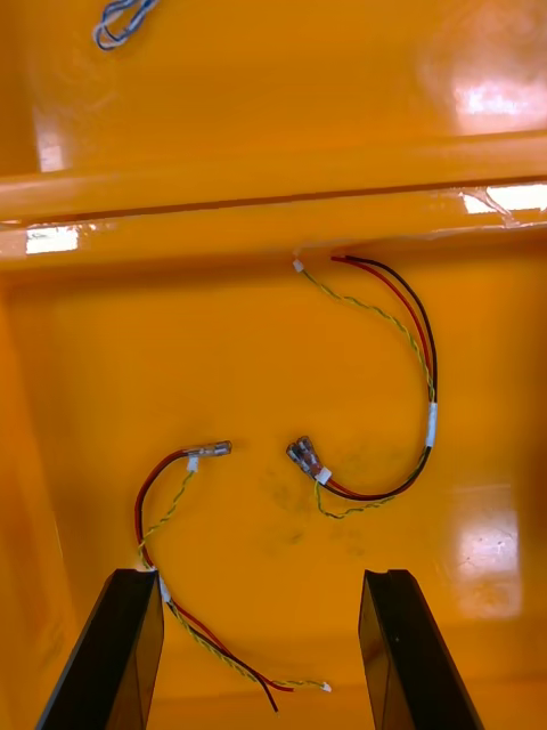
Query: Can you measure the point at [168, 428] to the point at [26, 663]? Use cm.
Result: 13.6 centimeters
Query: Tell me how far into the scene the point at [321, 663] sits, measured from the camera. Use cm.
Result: Roughly 27.7 centimeters from the viewpoint.
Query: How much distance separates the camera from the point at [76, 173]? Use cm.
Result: 15.8 centimeters, roughly.
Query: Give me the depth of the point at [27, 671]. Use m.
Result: 0.224 meters.
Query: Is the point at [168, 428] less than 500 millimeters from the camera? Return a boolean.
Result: True
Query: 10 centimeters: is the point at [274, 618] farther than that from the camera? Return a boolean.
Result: True
